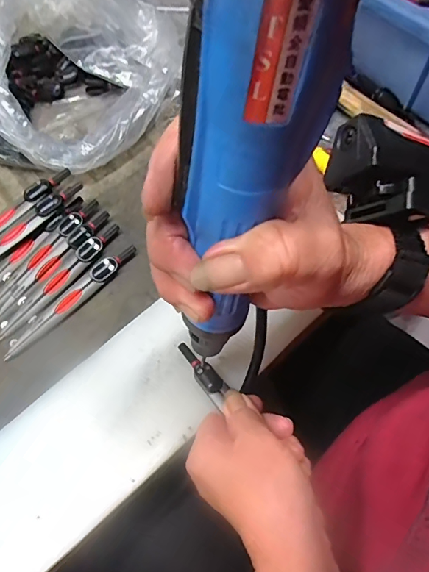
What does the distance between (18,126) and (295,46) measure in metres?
0.314

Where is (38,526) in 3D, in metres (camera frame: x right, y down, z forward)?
(-0.111, 0.152, 0.241)

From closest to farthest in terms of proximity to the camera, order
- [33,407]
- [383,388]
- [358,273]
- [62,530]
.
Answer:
[358,273] → [62,530] → [33,407] → [383,388]

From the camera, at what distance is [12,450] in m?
0.269

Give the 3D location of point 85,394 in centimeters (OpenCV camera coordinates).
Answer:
(-9.2, 7.9, 29.2)

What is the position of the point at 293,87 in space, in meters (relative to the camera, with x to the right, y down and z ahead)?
(0.019, -0.047, 0.120)

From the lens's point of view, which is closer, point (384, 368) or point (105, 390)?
point (105, 390)

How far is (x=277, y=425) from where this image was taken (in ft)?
0.863

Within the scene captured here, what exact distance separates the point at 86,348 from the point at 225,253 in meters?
0.192

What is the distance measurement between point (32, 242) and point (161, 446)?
0.197m

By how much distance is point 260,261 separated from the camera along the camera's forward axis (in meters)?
0.154

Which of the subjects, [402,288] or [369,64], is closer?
[402,288]

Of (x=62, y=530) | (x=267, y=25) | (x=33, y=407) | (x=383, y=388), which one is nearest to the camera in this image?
(x=267, y=25)

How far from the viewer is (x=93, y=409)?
0.937ft

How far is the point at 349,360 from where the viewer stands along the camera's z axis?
0.419 metres

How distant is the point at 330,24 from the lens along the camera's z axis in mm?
112

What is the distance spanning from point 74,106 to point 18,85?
0.056 m

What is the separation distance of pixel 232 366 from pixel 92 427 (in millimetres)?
106

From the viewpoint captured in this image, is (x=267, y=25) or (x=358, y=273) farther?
(x=358, y=273)

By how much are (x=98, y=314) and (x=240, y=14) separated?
0.818 ft

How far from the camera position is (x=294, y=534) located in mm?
198

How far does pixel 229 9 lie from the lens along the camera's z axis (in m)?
0.110

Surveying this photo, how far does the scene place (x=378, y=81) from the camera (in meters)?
0.461
